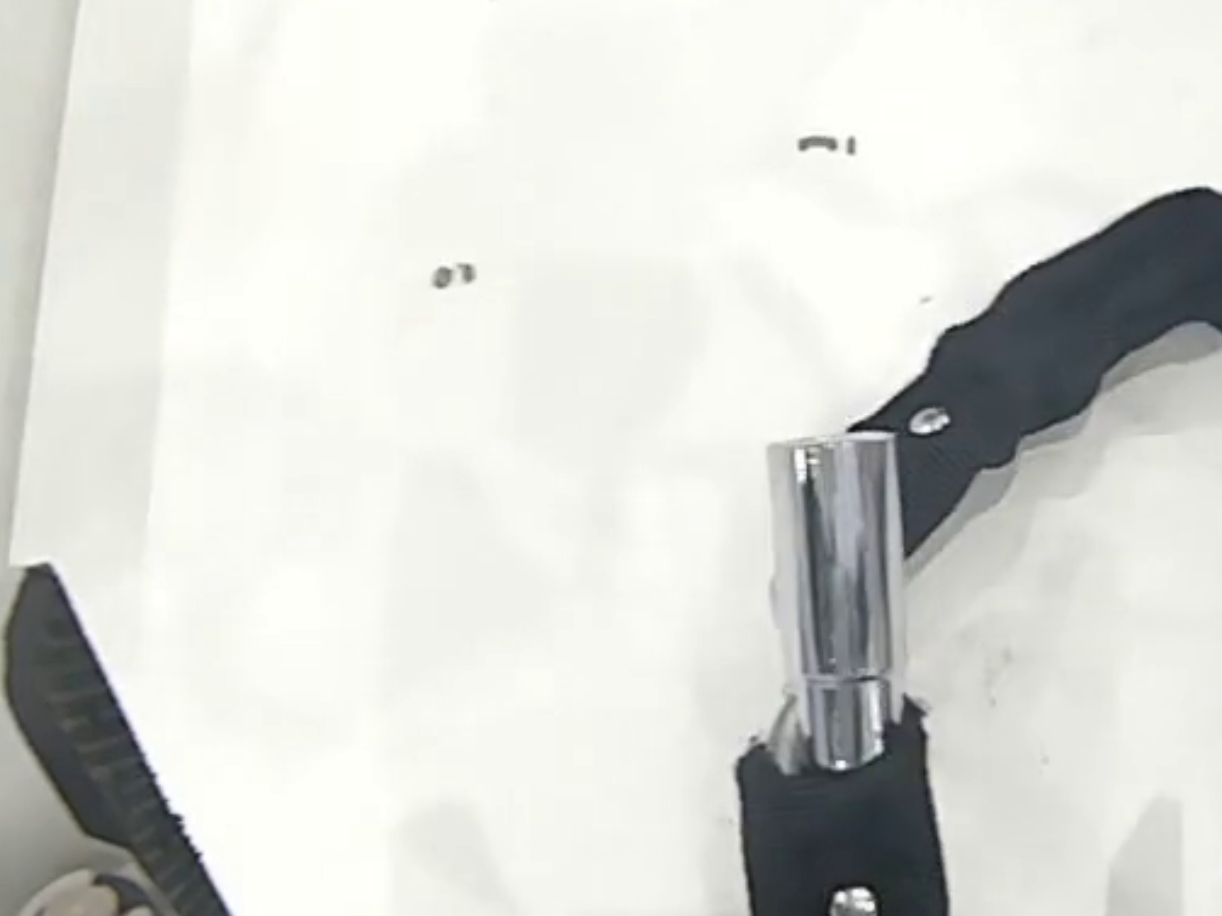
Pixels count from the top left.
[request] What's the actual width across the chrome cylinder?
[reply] 1.7 centimetres or so.
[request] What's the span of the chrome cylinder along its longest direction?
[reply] That's around 4.7 centimetres.
